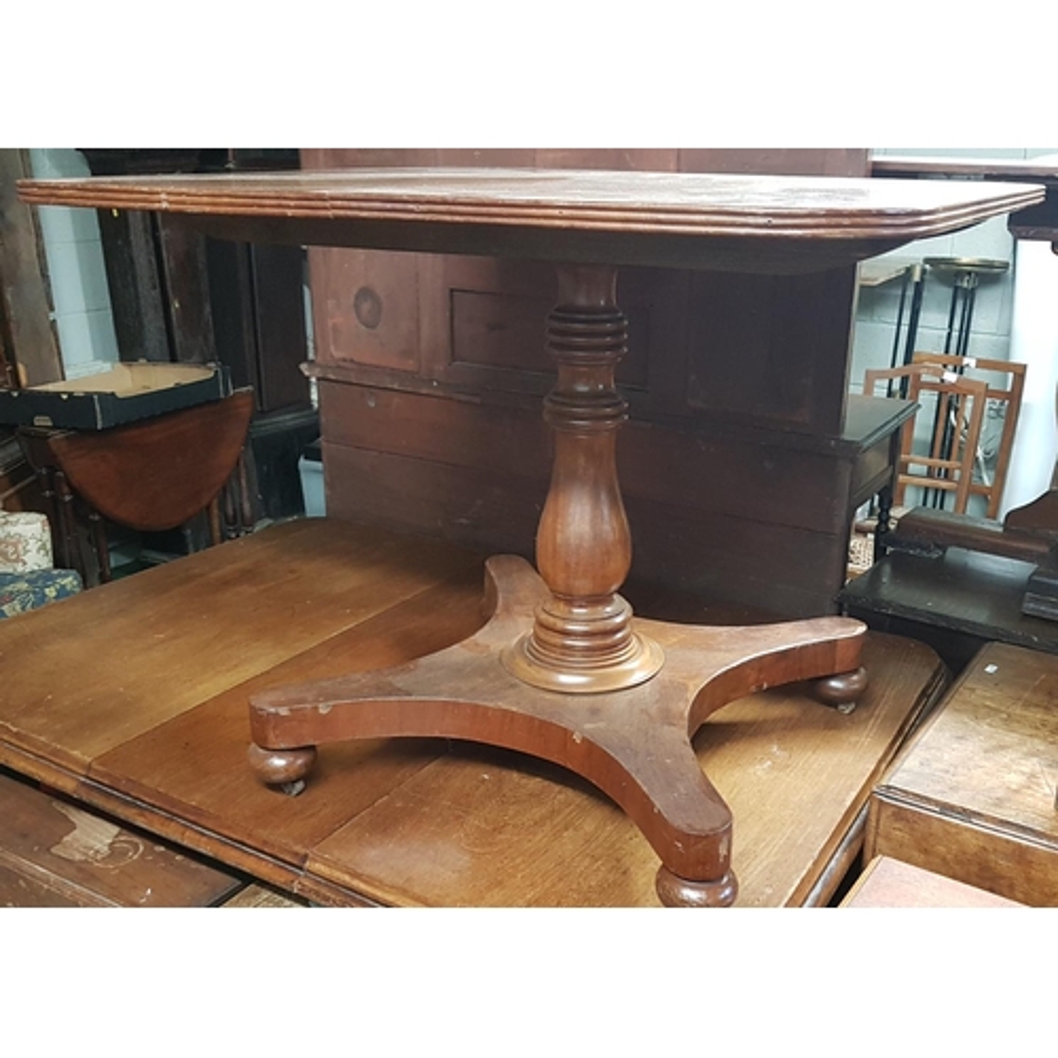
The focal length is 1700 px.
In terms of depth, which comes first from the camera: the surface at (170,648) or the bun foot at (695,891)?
bun foot at (695,891)
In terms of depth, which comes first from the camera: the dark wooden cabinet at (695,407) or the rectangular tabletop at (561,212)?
rectangular tabletop
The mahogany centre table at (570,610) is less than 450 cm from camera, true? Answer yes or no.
Yes.
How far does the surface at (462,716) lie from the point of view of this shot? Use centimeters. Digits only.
194.2
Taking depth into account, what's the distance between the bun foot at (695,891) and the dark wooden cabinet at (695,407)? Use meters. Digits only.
0.918
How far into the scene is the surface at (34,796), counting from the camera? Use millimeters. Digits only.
2073
